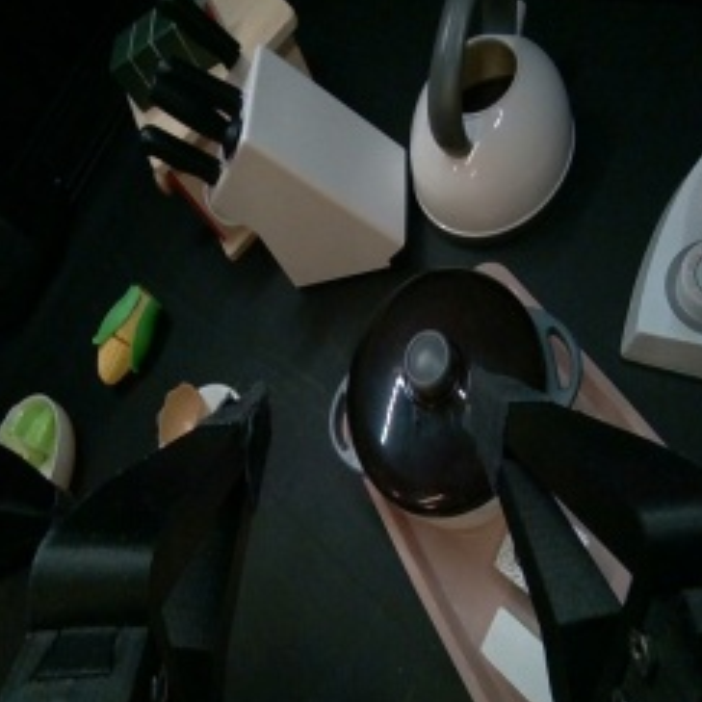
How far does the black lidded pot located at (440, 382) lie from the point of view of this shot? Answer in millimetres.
Roughly 231 mm.
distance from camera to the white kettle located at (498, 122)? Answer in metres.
The depth is 0.32 m.
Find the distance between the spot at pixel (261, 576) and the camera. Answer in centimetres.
Maybe 36 cm.
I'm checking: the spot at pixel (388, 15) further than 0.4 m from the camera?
yes
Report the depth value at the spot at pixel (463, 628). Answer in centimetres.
Close to 29 cm.
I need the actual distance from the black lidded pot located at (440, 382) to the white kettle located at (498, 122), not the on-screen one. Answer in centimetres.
I'd say 17 cm.
